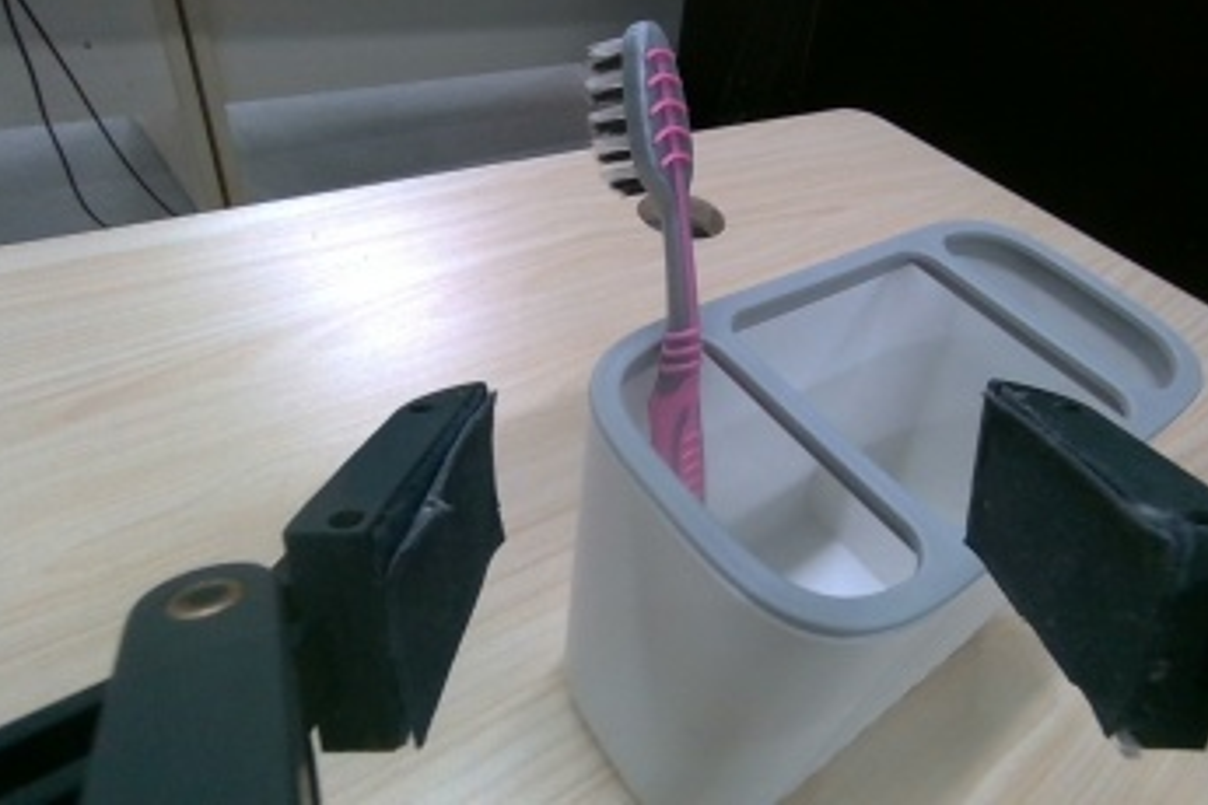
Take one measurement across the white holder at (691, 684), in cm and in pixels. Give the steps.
Actual span ~ 17.9 cm
Edge pixels: (575, 709), (1038, 246)
Span in the image = sqrt((1038 - 575)**2 + (709 - 246)**2) = 655 px
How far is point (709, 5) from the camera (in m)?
1.364
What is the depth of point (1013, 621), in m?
0.258
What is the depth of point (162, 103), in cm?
119.1
